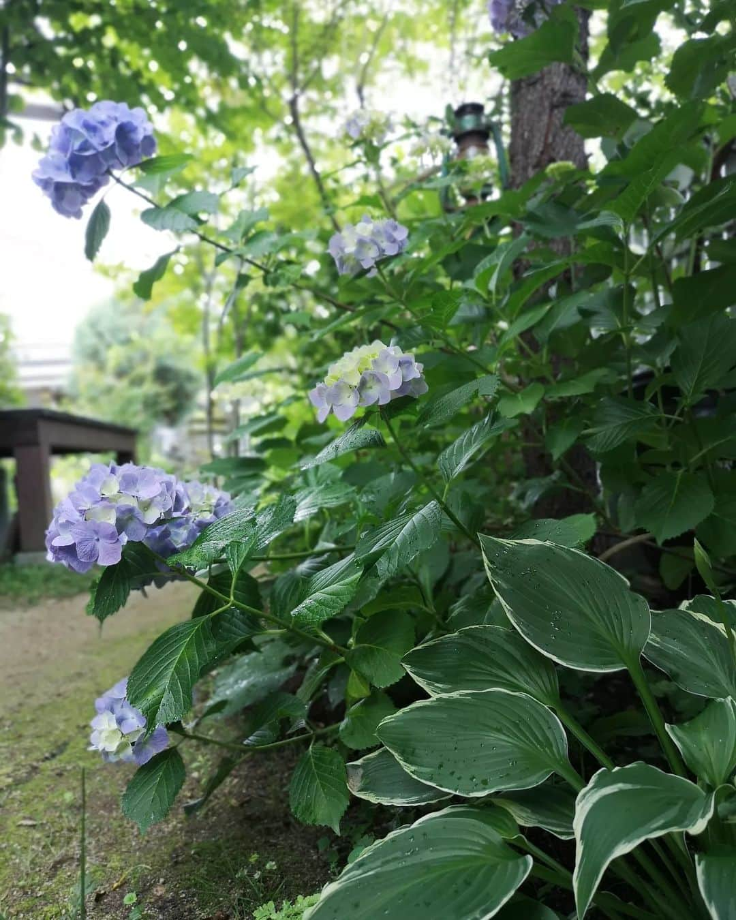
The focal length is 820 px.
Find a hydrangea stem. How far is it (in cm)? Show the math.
Pixel: (252, 610)
Endpoints: (149, 551), (346, 652)
Size in pixels = √((346 - 149)² + (652 - 551)²) = 221 px
True size ≈ 24.4 cm
Depth = focal length × true size / size in pixels = 820 × 24.4 / 221 = 90.5 cm
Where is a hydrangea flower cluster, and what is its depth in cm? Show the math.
Pixel: (129, 514)
Endpoints: (46, 533), (228, 496)
Size in pixels = √((228 - 46)² + (533 - 496)²) = 186 px
True size ≈ 19.8 cm
Depth = focal length × true size / size in pixels = 820 × 19.8 / 186 = 87.3 cm
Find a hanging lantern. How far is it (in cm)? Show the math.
Pixel: (476, 151)
Endpoints: (473, 102), (476, 204)
Size in pixels = √((476 - 473)² + (204 - 102)²) = 102 px
True size ≈ 22.4 cm
Depth = focal length × true size / size in pixels = 820 × 22.4 / 102 = 180.1 cm
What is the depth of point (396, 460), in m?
1.381
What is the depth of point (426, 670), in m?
0.863
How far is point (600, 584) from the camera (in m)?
0.850
